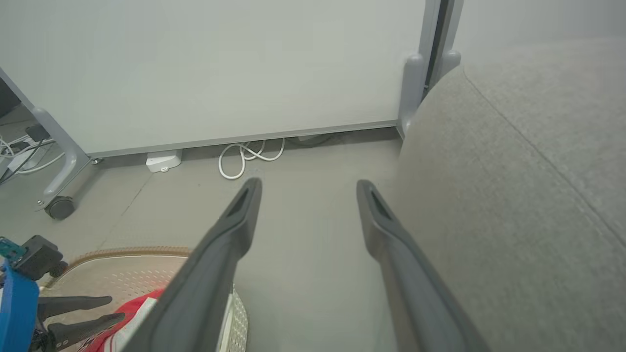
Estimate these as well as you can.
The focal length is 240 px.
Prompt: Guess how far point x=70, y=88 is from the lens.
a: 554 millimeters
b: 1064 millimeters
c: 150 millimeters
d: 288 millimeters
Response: a

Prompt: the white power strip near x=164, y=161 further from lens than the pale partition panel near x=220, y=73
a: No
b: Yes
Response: b

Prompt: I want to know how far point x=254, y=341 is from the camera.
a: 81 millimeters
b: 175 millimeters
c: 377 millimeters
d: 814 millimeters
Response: c

